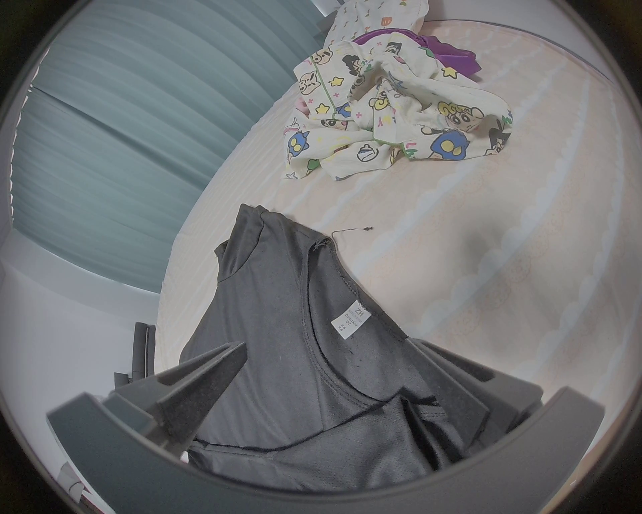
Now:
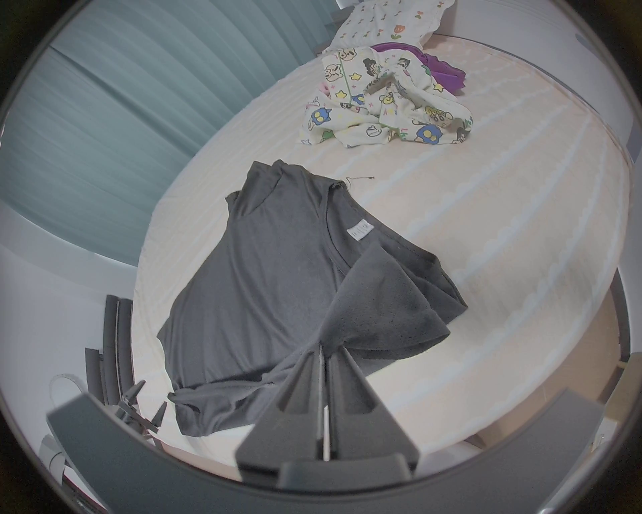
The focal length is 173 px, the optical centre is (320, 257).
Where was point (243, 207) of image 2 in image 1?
[232, 262]
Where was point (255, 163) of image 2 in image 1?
[242, 206]
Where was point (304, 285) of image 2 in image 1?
[286, 379]
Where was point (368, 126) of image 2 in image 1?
[360, 146]
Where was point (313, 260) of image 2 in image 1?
[294, 351]
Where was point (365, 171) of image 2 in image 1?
[359, 219]
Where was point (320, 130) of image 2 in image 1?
[301, 161]
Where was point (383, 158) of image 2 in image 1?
[385, 193]
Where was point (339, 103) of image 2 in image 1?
[319, 121]
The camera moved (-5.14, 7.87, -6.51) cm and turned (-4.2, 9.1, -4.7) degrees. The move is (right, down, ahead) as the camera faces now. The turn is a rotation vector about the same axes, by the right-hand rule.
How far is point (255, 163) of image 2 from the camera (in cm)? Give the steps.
Same point in image 1: (242, 206)
Lens distortion: too large to triangulate
Depth by eye ≈ 36.7 cm
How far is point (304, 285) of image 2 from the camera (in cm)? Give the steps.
Same point in image 1: (286, 379)
Lens distortion: too large to triangulate
Depth by eye ≈ 22.8 cm
